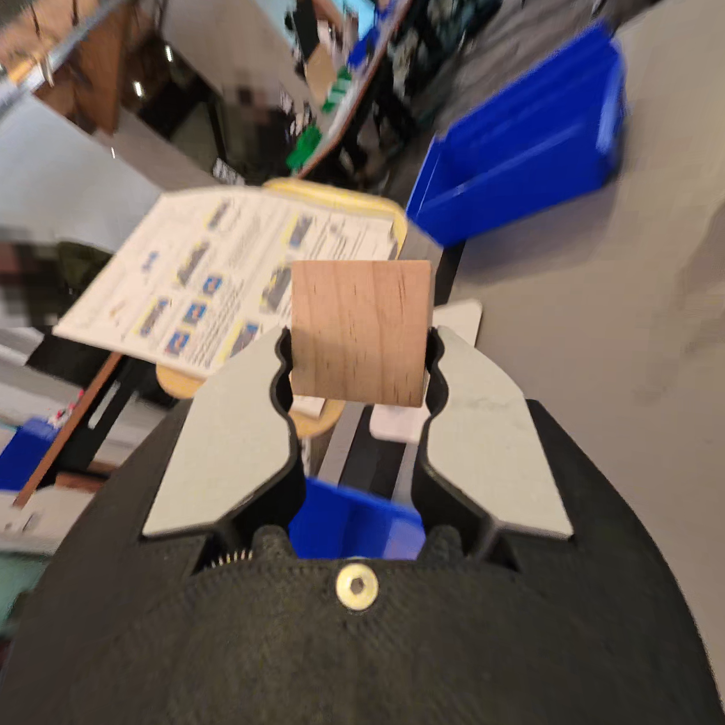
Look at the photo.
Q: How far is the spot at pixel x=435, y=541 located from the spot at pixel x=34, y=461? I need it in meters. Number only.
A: 1.594
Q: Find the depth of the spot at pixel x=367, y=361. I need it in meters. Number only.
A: 0.119
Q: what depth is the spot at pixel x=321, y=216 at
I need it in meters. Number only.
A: 0.460
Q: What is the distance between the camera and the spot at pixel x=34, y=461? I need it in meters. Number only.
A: 1.130
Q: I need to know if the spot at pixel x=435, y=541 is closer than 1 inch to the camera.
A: no
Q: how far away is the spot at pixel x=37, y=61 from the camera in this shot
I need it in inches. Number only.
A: 129.3
